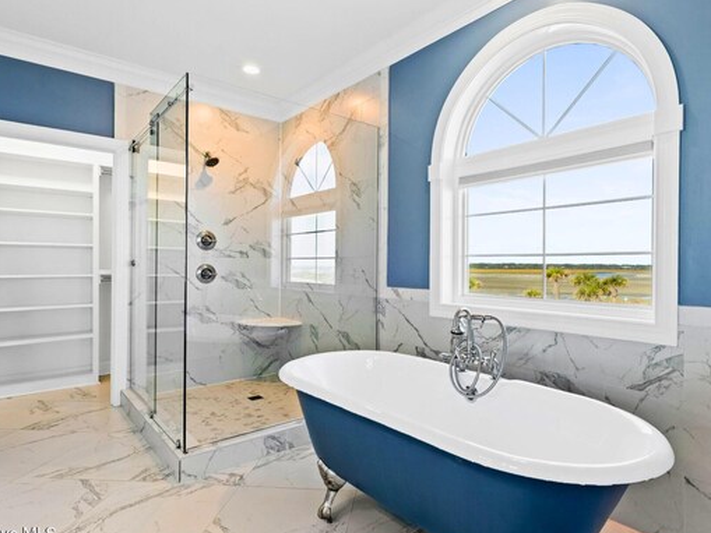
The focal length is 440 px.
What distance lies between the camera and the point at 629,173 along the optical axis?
6.33 ft

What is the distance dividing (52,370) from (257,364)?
6.69ft

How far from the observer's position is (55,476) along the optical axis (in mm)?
2359

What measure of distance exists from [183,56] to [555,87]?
249 cm

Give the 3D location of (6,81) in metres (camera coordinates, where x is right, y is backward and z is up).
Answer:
(-2.26, -2.97, 1.20)

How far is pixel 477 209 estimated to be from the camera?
2600 millimetres

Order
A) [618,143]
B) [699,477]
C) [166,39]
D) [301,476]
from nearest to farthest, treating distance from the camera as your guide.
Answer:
[699,477] → [618,143] → [301,476] → [166,39]

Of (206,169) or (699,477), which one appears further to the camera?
(206,169)

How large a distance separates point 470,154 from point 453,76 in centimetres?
46

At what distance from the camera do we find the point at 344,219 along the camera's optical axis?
311cm

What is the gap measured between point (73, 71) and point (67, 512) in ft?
9.15

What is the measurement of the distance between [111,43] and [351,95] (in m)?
1.63

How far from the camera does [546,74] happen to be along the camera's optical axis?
2.22 meters

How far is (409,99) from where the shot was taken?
2835 millimetres

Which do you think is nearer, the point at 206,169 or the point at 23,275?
the point at 206,169

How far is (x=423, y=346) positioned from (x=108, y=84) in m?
2.93

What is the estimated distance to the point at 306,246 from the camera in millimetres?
3187

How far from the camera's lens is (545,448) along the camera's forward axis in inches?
68.2

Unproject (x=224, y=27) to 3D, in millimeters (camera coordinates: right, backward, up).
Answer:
(-813, -2782, 1496)

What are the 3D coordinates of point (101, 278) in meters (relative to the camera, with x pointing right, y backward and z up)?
(-2.35, -4.22, -0.11)

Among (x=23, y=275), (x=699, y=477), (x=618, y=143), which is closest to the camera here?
(x=699, y=477)

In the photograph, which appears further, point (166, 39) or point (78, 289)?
point (78, 289)

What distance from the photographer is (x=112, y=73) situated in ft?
10.8
